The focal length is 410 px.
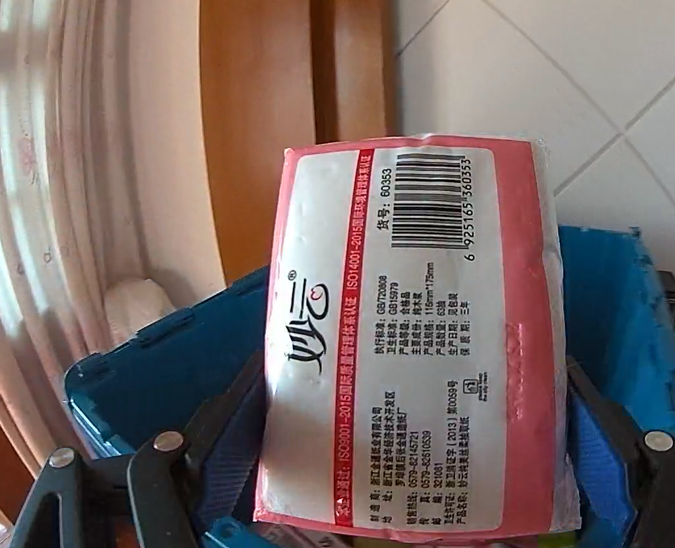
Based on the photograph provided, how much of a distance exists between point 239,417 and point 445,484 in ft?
0.17

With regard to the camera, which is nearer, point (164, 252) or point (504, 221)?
point (504, 221)

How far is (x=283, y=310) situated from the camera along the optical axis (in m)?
0.11

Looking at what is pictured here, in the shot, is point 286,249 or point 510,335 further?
point 286,249

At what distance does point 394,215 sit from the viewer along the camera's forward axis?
0.10 m

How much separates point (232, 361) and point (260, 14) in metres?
0.63

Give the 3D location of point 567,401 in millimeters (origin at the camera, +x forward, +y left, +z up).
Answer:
(86, -56, -33)

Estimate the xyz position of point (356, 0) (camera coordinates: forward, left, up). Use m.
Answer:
(0.609, -0.015, 0.486)

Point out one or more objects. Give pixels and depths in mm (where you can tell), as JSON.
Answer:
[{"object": "blue crate", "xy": [621, 332]}, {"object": "pink tissue pack", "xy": [411, 344], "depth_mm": 96}]

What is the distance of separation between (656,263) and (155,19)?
1459mm

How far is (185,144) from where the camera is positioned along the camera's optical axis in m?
1.08

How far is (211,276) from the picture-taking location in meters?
1.21

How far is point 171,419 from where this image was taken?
1.130 ft

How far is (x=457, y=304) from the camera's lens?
96mm

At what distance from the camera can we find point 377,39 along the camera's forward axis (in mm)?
621

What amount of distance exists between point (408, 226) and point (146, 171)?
4.329 ft

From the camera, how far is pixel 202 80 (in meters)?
0.78

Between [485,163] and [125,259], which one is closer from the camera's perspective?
[485,163]
